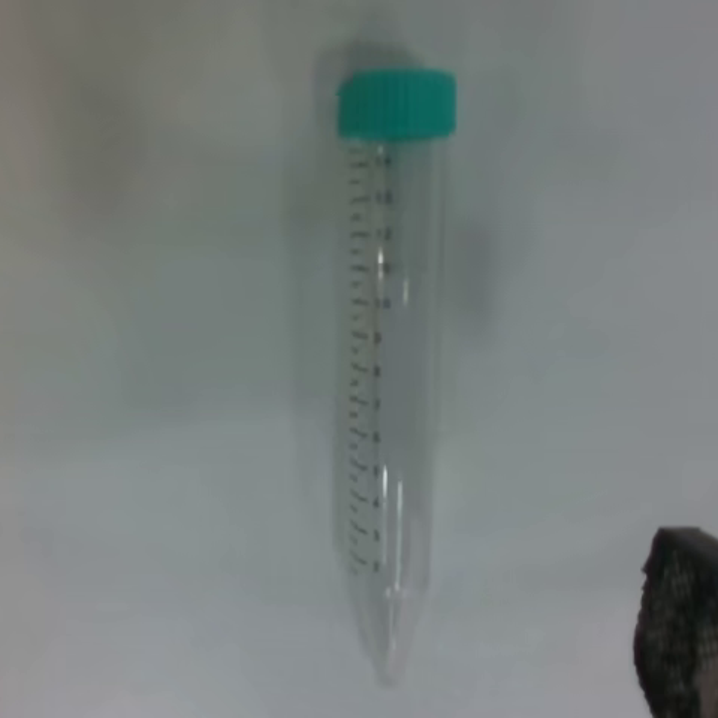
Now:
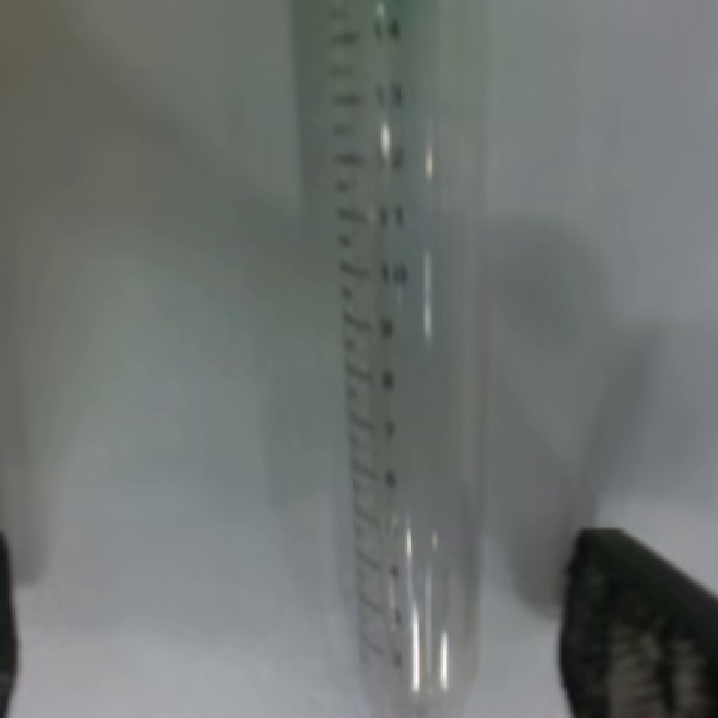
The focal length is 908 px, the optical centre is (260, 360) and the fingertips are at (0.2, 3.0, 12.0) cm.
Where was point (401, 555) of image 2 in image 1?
[380, 491]
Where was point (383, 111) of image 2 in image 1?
[380, 242]
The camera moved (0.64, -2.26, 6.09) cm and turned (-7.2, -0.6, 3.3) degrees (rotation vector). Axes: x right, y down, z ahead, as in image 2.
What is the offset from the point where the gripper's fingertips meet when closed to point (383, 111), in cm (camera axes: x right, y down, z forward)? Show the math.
Match in image 1: (380, 242)
Lens distortion: too large to triangulate
Depth ≈ 11.4 cm
Right of the camera = (x - centre x) * depth / focal length = (383 - 260) * 11.4 / 908 = 1.5 cm
Down from the camera = (y - centre y) * depth / focal length = (111 - 360) * 11.4 / 908 = -3.1 cm
From the fingertips = (right, down, depth) - fingertips = (1.5, -3.1, 11.4) - (0.2, 3.0, 12.0) = (1.3, -6.1, -0.6) cm
Would the fingertips close on that exact spot? no
